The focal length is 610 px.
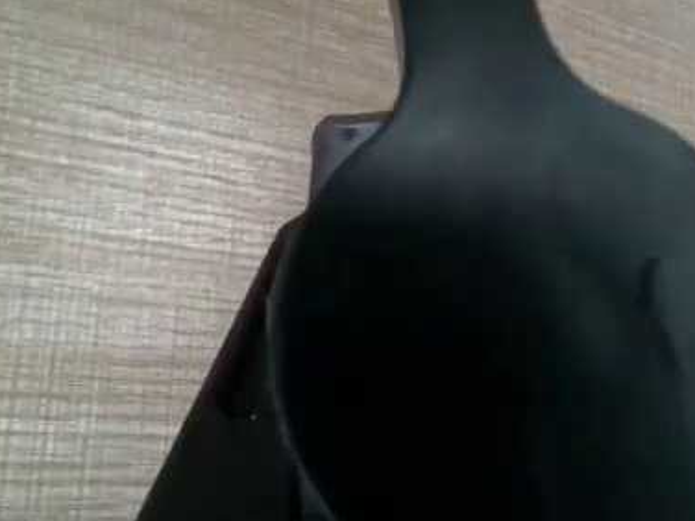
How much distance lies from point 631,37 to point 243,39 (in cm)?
14.7

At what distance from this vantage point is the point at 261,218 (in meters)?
0.168

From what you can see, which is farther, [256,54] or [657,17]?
[657,17]

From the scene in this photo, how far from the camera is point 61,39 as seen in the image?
6.12 inches

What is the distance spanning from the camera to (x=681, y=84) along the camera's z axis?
229 millimetres

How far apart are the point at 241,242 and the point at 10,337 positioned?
0.060 meters

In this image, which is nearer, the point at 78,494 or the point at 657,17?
the point at 78,494

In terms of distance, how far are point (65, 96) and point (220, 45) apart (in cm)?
4.4

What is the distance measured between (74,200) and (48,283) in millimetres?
22

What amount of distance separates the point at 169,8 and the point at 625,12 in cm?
16.6

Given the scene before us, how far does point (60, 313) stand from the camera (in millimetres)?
147

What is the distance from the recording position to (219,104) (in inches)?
6.62

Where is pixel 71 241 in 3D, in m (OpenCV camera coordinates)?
(-0.068, -0.005, 0.150)

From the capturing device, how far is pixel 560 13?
8.53 inches

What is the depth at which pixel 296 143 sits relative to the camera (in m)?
0.175

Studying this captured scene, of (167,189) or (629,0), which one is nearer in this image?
(167,189)

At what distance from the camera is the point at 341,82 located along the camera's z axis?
183 millimetres

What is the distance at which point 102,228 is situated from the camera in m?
0.153

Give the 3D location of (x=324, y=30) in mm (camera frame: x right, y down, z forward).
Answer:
(-7, -70, 183)

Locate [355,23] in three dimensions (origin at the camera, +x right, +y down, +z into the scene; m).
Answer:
(0.003, -0.074, 0.187)
